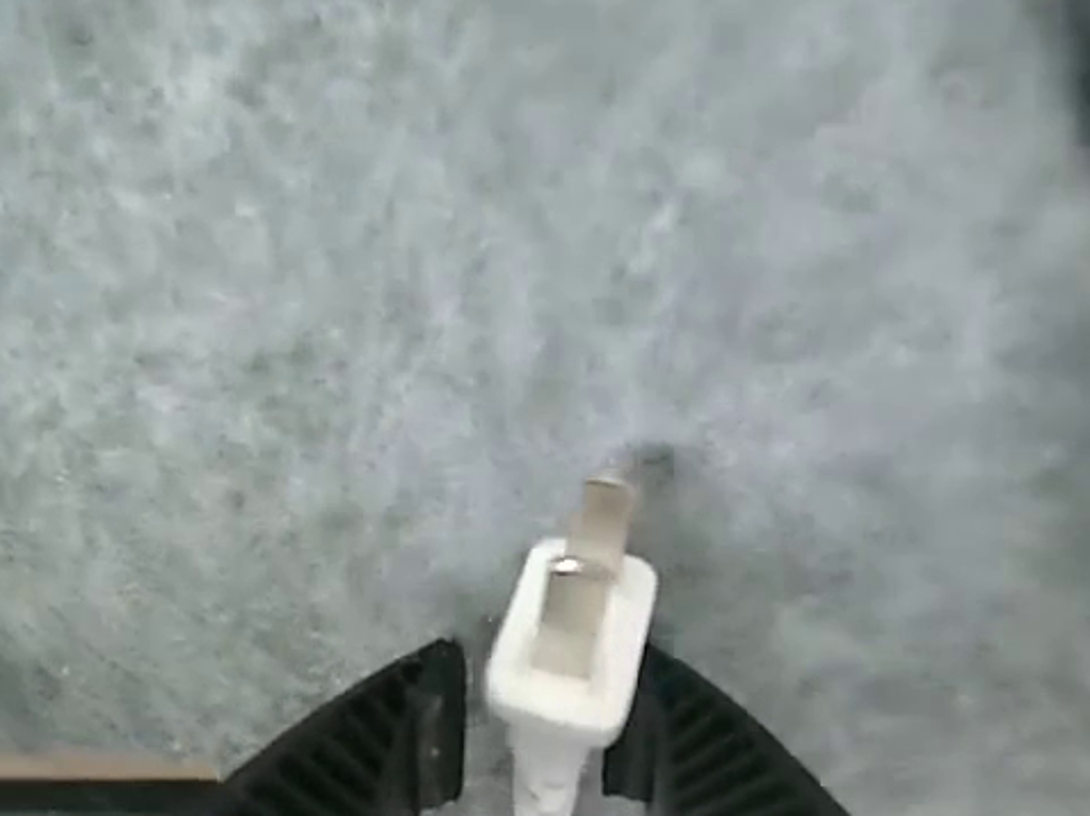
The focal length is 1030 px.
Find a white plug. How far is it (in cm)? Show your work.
Location: (576, 627)
Opposite edges: (496, 641), (636, 675)
Span in the image = √((636 - 496)² + (675 - 641)²) = 144 px
Actual span ≈ 1.5 cm
Distance from the camera = focal length × actual span / span in the image = 1030 × 1.5 / 144 = 10.7 cm
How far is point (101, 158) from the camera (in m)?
0.099
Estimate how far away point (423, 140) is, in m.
0.096
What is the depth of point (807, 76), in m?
0.093
